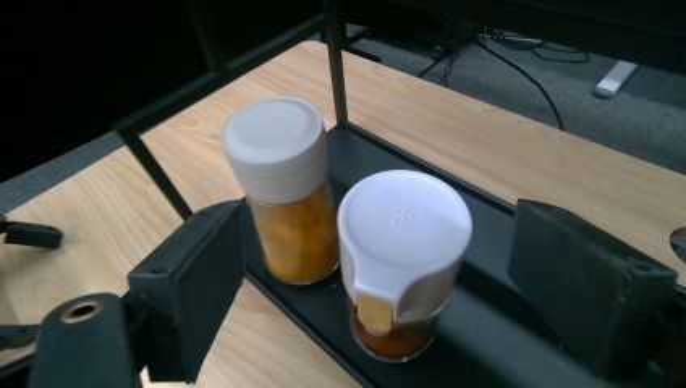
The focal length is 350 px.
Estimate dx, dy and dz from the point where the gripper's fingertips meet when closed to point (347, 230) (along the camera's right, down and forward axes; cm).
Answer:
(-0.7, 0.7, 4.2)

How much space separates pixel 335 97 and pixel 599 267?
0.337 meters

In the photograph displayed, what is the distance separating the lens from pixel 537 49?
1.660 metres

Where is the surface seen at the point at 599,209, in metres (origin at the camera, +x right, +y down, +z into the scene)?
(0.238, 0.013, 0.322)

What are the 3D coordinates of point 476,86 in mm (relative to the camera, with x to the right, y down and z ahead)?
(581, -469, 1508)

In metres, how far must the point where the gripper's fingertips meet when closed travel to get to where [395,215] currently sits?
0.048

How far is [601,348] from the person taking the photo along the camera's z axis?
6.9cm

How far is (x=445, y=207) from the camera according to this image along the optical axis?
159 mm

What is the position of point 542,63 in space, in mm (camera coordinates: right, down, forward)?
(911, -595, 1579)

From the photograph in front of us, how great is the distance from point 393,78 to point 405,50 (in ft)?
4.610

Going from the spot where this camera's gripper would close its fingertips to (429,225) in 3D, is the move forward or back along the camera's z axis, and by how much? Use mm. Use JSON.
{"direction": "forward", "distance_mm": 41}

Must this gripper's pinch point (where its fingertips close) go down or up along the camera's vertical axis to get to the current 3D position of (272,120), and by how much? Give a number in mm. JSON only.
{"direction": "up", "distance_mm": 50}

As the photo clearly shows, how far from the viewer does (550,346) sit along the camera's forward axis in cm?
23.6

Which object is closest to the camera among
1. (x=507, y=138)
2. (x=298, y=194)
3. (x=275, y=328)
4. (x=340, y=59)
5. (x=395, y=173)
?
(x=395, y=173)

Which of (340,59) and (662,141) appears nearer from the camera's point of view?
(340,59)

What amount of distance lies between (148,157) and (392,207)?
183mm

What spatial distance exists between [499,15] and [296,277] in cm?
21.9

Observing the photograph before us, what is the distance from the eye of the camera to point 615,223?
12.23 inches

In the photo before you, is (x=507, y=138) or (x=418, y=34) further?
(x=418, y=34)

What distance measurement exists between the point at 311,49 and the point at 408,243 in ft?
1.592

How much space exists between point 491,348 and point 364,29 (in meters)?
1.858

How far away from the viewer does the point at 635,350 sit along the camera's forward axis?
0.219ft

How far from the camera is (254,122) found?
0.195 metres

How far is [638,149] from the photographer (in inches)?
47.29

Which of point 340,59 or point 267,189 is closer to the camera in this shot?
point 267,189

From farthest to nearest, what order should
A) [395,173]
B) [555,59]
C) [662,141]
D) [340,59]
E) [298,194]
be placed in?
[555,59], [662,141], [340,59], [298,194], [395,173]

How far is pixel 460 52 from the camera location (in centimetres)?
169.3
